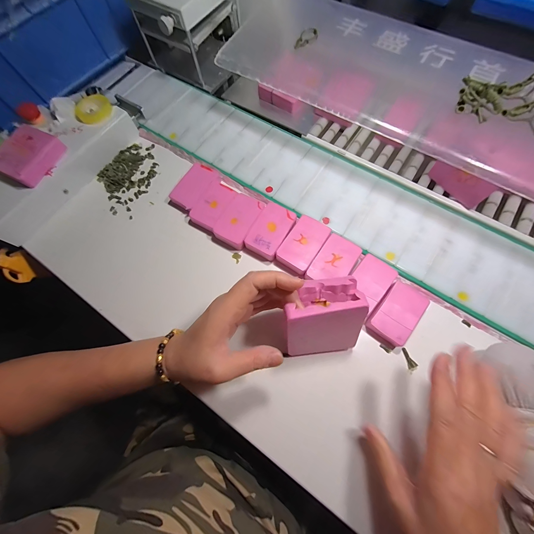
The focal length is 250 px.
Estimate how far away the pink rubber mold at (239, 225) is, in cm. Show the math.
Edges: (249, 196), (224, 243)
Actual size ~ 7.3 cm
Size in the image = sqrt((249 - 224)**2 + (243 - 196)**2) = 53 px
Depth = focal length * actual size / size in the image = 250 * 7.3 / 53 = 34.4 cm
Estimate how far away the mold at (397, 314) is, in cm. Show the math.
Edges: (414, 287), (380, 341)
Actual size ~ 7.6 cm
Size in the image = sqrt((414 - 380)**2 + (341 - 287)**2) = 64 px
Depth = focal length * actual size / size in the image = 250 * 7.6 / 64 = 29.7 cm
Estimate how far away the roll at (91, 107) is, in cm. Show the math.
Edges: (74, 109), (112, 109)
Actual size ~ 5.8 cm
Size in the image = 112 - 74 = 38 px
Depth = focal length * actual size / size in the image = 250 * 5.8 / 38 = 38.2 cm
